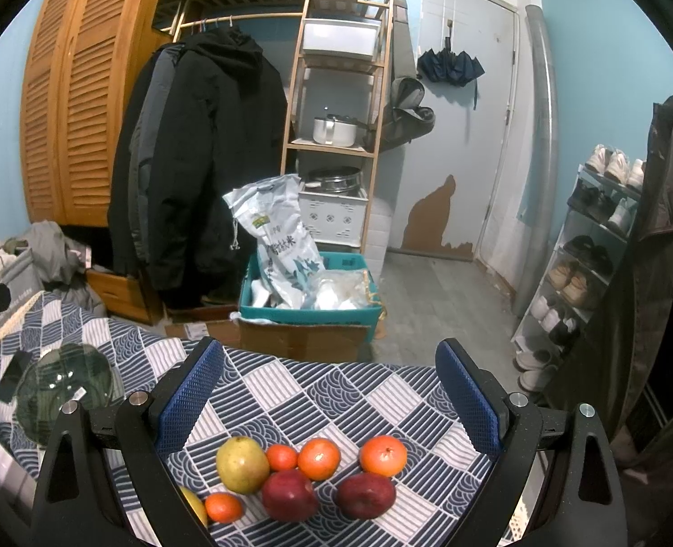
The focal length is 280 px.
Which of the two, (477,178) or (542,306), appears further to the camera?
(477,178)

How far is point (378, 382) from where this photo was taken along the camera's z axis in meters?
0.454

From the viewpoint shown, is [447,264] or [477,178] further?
[447,264]

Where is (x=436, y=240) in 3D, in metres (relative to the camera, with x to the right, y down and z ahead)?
(0.685, -0.225, 1.815)

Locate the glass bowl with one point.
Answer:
(64, 389)

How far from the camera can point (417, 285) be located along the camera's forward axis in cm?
152.2

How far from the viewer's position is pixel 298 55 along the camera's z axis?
67.0 centimetres

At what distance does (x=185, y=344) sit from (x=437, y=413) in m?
0.470

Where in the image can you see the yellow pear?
(242, 465)

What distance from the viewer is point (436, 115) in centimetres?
138.7

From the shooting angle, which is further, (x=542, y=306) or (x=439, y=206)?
(x=439, y=206)

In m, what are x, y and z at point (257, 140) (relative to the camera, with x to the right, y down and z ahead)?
(-0.235, -0.398, 0.739)

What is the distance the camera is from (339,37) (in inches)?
23.09

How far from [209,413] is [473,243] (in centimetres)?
193.8

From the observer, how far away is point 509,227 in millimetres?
1544

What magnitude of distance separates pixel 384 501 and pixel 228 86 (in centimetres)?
92.0

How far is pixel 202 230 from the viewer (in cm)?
72.5

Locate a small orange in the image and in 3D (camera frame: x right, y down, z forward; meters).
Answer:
[282, 457], at (-0.069, 0.241, 0.301)

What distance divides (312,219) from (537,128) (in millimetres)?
1493

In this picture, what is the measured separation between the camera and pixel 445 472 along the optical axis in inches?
12.46
